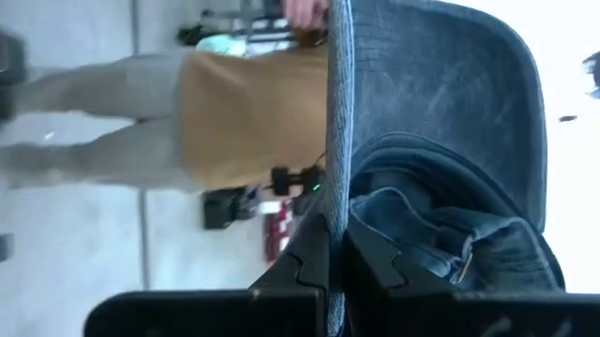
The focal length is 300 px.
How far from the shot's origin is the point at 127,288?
6.198 ft

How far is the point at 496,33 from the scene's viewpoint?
16.5 cm

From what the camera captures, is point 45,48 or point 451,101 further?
point 45,48

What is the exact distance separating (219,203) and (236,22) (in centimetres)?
201.8

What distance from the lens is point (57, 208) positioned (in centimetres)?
138.4

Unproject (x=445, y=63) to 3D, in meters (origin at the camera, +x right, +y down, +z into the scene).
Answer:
(0.081, -0.062, 0.171)

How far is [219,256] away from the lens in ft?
11.609

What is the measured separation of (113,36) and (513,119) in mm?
2172

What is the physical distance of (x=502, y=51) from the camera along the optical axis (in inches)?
6.50

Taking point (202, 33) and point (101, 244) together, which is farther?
point (202, 33)

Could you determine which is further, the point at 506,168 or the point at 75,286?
the point at 75,286

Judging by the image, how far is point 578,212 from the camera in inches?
77.73

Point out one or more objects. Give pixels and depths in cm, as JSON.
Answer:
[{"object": "hat", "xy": [337, 183], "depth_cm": 9.3}]

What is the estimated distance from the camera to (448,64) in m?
0.171

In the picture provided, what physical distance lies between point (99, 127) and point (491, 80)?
1.880 metres

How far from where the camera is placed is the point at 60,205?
1401mm

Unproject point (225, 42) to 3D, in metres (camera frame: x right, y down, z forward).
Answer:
(-0.723, -1.214, 2.839)

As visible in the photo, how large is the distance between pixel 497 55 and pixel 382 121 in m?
0.074
